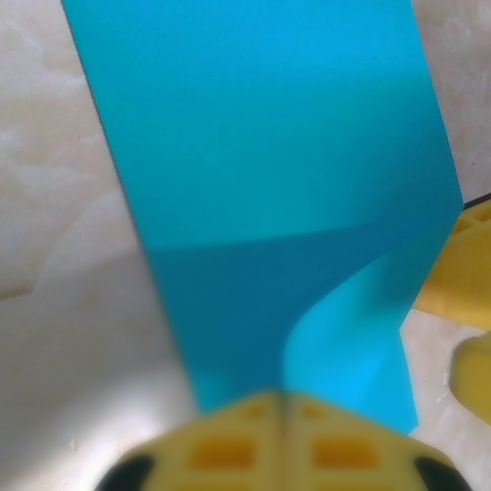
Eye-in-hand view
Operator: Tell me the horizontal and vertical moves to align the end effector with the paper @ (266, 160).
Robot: left 5 mm, up 43 mm
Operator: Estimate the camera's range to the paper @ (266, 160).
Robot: 126 mm
